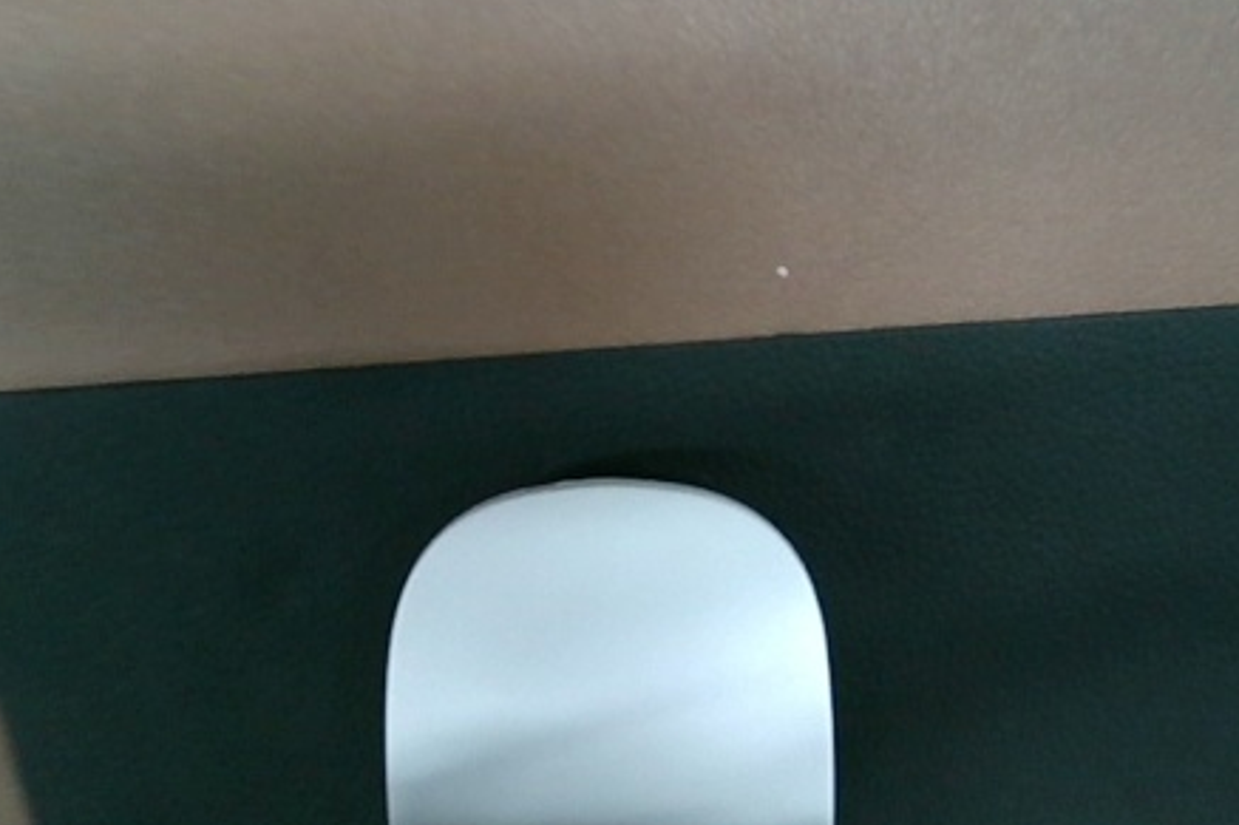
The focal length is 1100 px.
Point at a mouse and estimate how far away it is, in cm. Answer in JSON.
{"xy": [608, 673], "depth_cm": 13.8}
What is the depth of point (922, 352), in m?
0.151
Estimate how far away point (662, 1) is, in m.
0.134
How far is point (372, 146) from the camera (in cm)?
13.8
